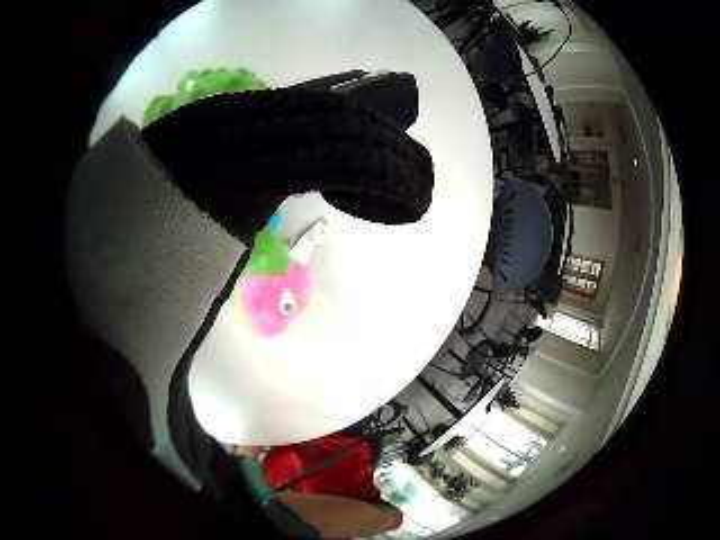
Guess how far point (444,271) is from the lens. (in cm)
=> 25.0 centimeters.
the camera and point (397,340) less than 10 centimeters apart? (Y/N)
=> N.
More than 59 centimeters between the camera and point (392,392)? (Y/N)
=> N.
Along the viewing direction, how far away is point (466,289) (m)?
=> 0.292 meters.
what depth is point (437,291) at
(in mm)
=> 254 millimeters.
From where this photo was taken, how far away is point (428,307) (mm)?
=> 253 millimeters.
